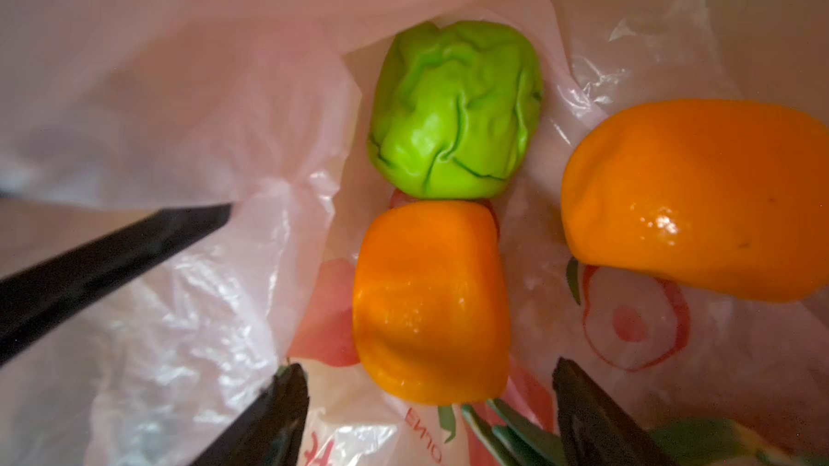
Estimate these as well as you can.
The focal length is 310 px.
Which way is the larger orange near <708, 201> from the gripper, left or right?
right
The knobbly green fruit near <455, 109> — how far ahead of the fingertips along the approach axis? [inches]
1.9
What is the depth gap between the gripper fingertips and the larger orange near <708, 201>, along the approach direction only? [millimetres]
9
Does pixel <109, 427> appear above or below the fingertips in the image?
Below
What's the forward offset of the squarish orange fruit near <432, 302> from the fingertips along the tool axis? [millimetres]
15
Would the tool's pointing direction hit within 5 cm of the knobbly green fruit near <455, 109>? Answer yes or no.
No
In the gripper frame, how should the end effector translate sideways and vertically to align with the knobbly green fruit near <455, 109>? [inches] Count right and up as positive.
(0.4, 2.6)
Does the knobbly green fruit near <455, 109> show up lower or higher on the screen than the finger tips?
Higher
